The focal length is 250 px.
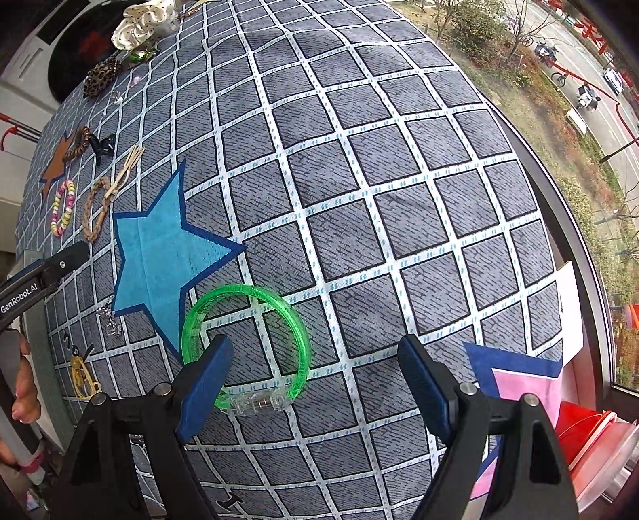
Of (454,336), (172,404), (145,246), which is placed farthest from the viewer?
(145,246)

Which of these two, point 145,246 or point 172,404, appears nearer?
point 172,404

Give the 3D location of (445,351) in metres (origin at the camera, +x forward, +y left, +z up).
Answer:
(0.118, -0.070, -0.050)

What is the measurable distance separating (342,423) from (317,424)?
14mm

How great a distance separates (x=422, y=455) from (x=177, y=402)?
0.479 feet

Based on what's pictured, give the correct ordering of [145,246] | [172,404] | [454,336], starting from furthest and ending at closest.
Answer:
1. [145,246]
2. [454,336]
3. [172,404]

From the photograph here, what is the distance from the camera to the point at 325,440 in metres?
0.120

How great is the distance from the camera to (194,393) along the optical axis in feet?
0.222

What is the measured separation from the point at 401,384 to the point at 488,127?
178 mm

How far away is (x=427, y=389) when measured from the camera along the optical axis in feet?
0.246

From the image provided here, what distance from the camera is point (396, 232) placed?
130 millimetres

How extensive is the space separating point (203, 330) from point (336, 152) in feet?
0.442

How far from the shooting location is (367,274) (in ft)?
0.423

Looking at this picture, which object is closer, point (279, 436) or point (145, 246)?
point (279, 436)

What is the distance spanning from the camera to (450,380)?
7.2cm

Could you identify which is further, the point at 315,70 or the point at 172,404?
the point at 315,70

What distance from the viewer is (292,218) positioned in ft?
0.451

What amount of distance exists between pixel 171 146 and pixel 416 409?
249 mm

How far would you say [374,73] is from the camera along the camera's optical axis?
0.469ft

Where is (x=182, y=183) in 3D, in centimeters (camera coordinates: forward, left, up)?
(14.9, 9.5, 5.5)

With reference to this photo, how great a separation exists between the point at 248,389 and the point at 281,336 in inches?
1.61

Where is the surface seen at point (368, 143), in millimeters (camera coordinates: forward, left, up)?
(137, -30, 70)

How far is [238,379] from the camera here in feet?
0.429
